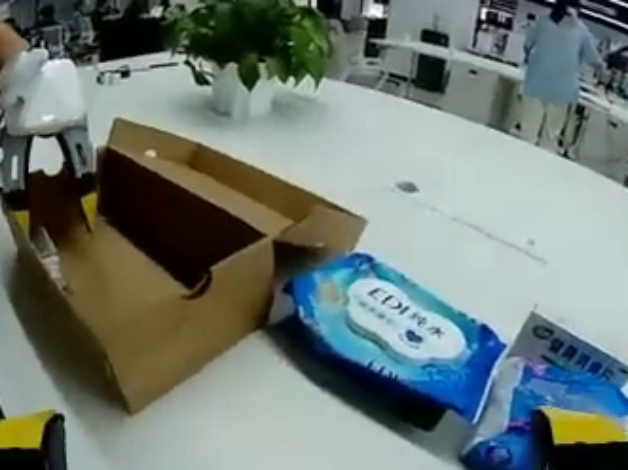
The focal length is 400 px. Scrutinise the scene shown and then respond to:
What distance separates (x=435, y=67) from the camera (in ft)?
14.657

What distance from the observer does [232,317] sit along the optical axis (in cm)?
30.5

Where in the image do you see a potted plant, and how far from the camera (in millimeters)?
(253, 38), 718 millimeters

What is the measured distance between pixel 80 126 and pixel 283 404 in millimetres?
320

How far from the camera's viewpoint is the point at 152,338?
240 mm

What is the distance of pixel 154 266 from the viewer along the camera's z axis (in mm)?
397

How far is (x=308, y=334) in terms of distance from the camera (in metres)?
0.306

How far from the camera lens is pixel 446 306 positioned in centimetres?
33.7

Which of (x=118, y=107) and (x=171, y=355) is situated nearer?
(x=171, y=355)

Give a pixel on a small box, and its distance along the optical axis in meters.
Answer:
(570, 351), 0.279 meters

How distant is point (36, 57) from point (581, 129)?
3.126 m

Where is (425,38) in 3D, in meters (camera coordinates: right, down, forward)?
(1.555, -2.694, 4.874)

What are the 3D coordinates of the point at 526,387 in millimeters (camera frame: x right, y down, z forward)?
(153, 108, 242)

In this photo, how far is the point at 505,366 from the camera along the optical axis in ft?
0.890

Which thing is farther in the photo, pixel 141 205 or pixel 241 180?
pixel 241 180

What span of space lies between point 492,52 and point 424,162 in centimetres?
527.4

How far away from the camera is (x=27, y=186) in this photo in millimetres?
329

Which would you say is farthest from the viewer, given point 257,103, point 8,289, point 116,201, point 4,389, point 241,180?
point 257,103

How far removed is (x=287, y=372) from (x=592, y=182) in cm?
87.2
